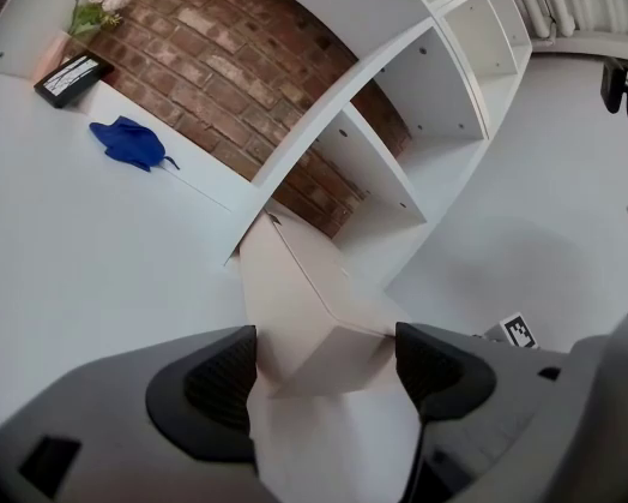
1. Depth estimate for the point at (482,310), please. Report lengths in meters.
0.391 meters.
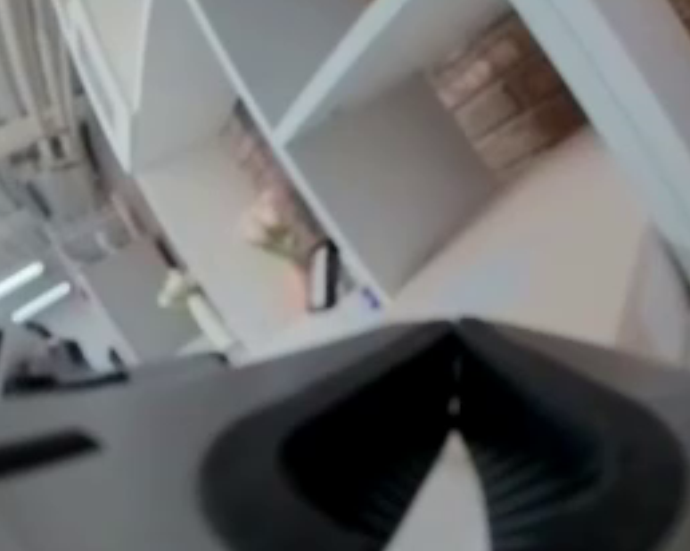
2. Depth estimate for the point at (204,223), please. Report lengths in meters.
1.022 meters.
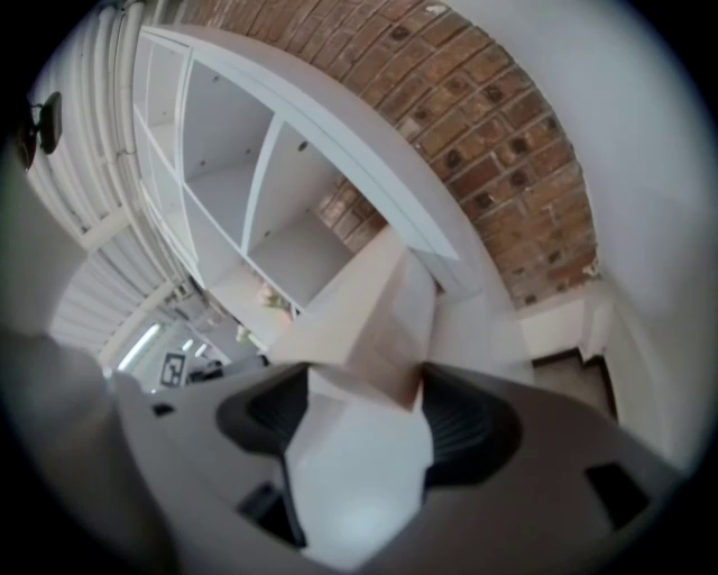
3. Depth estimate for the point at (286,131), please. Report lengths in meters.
0.120 meters.
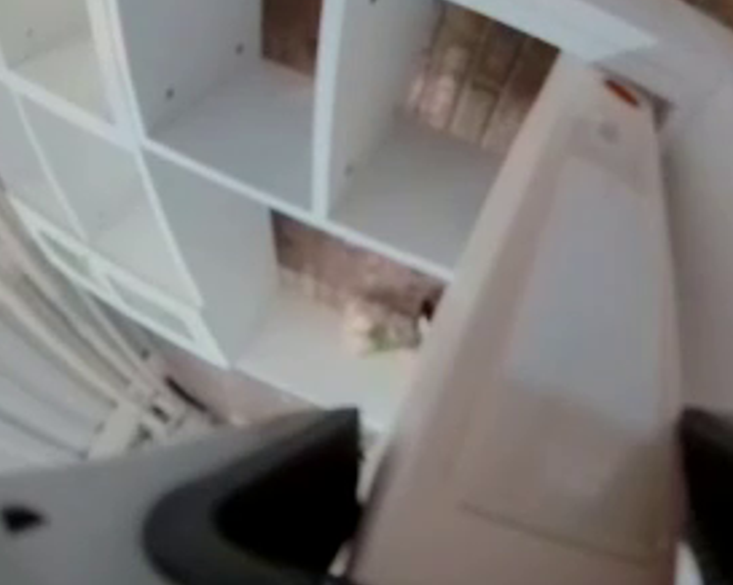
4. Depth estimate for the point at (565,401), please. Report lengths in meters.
0.079 meters.
